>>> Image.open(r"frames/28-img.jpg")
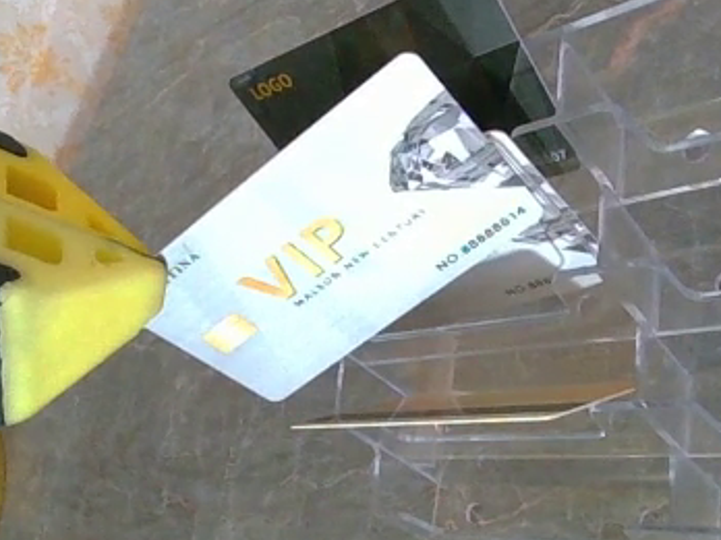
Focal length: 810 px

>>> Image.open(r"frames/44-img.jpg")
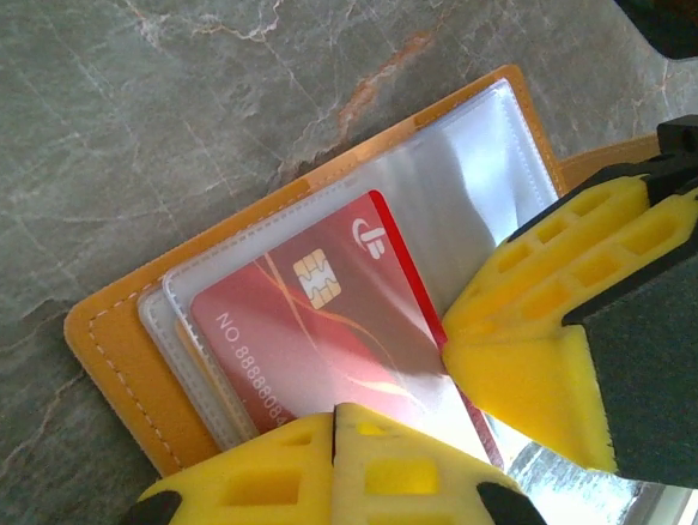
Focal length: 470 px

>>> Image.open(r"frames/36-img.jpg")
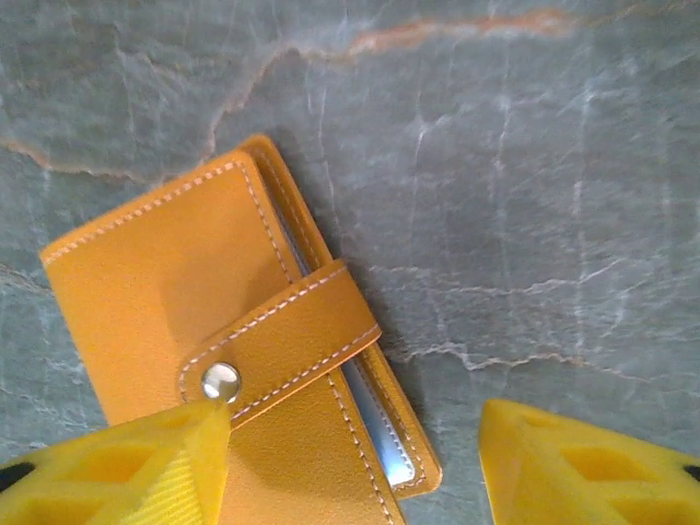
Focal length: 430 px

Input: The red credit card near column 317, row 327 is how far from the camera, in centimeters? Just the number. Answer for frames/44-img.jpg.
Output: 9.7
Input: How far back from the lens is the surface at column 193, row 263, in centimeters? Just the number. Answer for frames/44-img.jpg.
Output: 8.5
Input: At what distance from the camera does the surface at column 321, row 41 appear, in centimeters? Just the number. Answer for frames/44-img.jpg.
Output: 12.3
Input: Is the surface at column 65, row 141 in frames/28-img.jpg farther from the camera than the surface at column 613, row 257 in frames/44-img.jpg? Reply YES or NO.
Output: YES
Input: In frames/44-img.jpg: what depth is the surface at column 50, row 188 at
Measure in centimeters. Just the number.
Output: 8.1
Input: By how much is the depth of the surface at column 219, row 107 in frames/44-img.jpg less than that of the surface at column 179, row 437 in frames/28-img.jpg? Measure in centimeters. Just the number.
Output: 29.1
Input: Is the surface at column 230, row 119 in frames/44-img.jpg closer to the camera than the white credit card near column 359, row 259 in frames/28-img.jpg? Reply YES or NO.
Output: YES
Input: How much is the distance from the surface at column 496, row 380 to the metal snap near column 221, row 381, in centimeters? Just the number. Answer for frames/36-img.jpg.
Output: 6.8
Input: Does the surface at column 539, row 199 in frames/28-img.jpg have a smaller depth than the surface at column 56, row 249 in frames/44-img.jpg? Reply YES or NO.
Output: NO
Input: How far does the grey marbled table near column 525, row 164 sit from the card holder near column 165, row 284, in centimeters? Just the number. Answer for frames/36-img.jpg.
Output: 9.6
